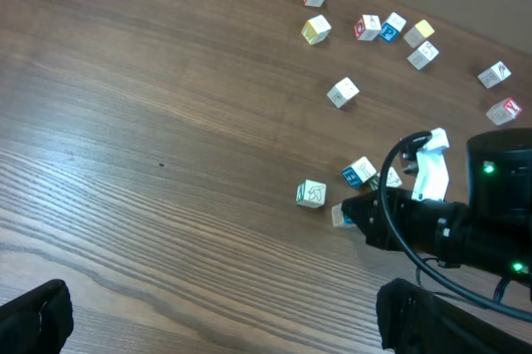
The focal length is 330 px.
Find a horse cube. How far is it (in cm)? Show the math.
Location: (366, 26)
Edge pixels: (354, 28), (380, 28)
Size in pixels = 380 - 354 = 26 px
True size ≈ 4.2 cm
Distance = focal length · true size / size in pixels = 330 · 4.2 / 26 = 53.3 cm
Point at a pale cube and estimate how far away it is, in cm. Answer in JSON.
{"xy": [496, 73], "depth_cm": 57.0}
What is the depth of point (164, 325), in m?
0.391
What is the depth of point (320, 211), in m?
0.468
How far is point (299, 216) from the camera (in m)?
0.460
